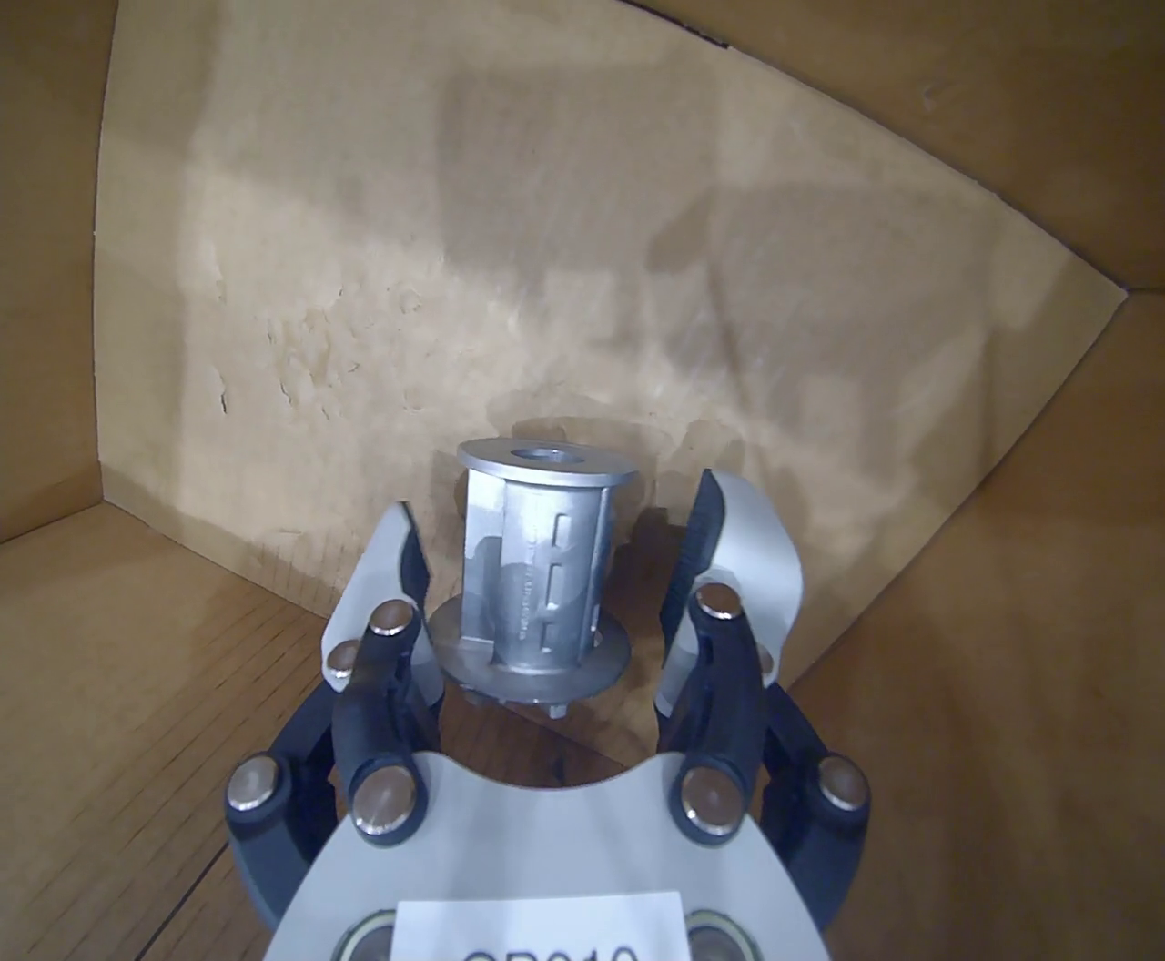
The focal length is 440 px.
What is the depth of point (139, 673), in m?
0.137
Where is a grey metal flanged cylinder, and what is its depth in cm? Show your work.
Position in the image: (537, 565)
Endpoints: (525, 703), (550, 442)
Span in pixels = √((550 − 525)² + (703 − 442)²) = 262 px
Actual span ≈ 6.0 cm
Depth = focal length × actual span ÷ span in pixels = 440 × 6.0 ÷ 262 = 10.1 cm
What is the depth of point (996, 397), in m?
0.107
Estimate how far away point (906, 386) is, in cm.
11.1
